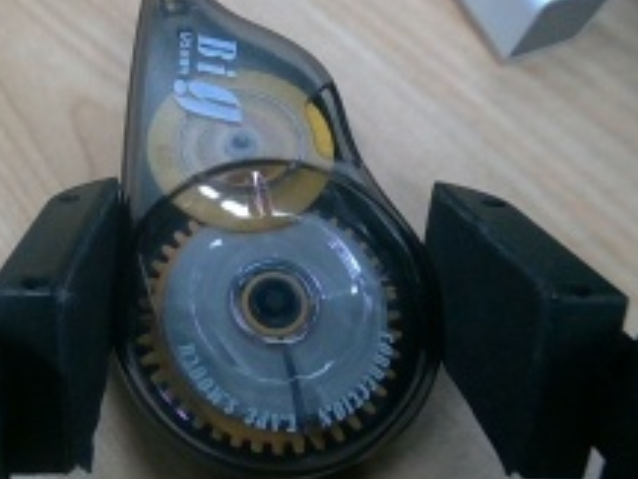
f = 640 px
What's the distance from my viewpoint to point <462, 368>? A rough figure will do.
Roughly 9cm.

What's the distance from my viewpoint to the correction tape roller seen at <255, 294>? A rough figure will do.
Roughly 8cm.

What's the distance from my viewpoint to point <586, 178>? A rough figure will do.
Roughly 13cm.

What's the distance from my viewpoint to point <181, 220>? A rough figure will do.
Roughly 8cm.

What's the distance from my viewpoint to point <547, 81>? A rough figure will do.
Roughly 14cm.

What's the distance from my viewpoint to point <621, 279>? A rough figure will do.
Roughly 12cm.

